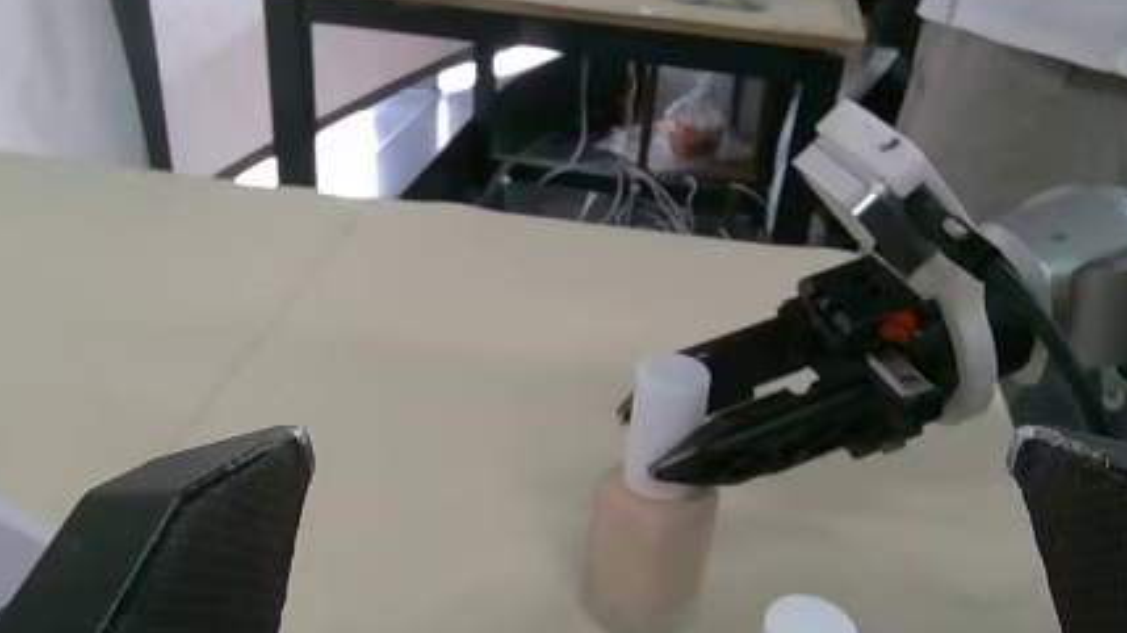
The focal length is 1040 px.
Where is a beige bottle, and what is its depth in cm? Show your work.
Position in the image: (652, 529)
Opposite edges: (597, 489), (715, 513)
Apparent size = sqrt((715 - 597)^2 + (513 - 489)^2) = 120 px
Physical size: about 4.4 cm
Distance from the camera = focal length * physical size / apparent size = 1040 * 4.4 / 120 = 38.1 cm
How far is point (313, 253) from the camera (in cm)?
68.6
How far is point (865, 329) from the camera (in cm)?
34.9
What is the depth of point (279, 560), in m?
0.094
